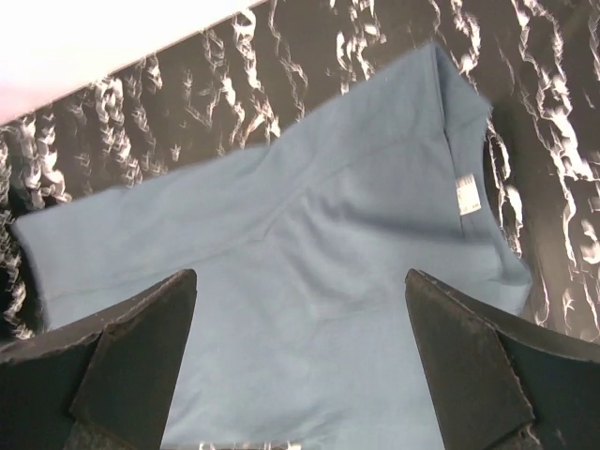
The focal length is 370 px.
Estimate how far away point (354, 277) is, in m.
0.397
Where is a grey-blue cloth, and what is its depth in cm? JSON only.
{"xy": [303, 230], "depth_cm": 41.3}
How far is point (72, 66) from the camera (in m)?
0.453
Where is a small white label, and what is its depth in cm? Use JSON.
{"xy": [467, 194], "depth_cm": 35.3}
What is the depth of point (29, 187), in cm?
55.5
